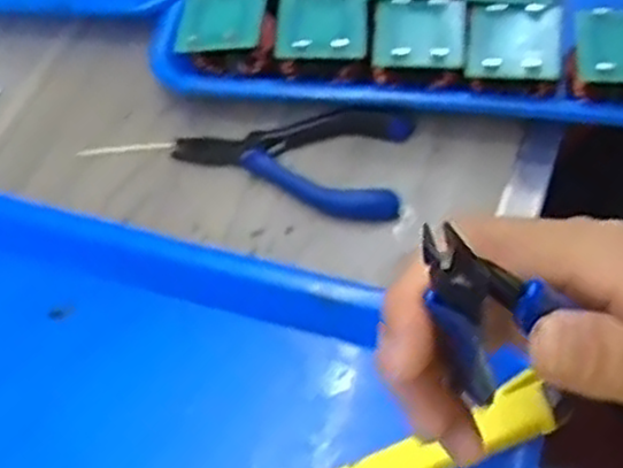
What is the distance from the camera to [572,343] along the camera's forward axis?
0.585ft

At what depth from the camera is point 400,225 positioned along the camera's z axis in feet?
1.41

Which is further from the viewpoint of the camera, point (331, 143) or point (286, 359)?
point (331, 143)

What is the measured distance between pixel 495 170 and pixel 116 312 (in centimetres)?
20.6

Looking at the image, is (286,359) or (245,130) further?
(245,130)

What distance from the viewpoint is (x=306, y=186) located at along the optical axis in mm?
438

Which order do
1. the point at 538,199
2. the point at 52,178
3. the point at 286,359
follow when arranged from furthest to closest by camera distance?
1. the point at 52,178
2. the point at 538,199
3. the point at 286,359

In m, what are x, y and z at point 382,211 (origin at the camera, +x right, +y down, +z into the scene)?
(0.036, -0.012, 0.431)

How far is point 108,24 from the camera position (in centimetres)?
50.3

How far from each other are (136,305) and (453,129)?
7.45 inches

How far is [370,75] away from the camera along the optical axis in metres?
0.44

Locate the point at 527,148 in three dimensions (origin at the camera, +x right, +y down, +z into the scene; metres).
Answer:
(0.115, -0.045, 0.444)

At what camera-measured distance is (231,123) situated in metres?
0.47

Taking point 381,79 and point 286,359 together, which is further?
point 381,79

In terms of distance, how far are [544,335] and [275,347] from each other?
0.734 ft

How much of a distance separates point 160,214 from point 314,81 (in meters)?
0.11

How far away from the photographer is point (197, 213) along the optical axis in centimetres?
44.8

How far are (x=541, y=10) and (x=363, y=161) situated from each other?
0.400 ft

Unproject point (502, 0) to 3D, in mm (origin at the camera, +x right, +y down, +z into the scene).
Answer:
(100, -122, 432)

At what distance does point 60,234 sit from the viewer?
0.42 metres

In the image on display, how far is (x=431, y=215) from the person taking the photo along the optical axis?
16.92 inches

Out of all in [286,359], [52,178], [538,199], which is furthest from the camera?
[52,178]

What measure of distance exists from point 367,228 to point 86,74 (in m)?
0.20
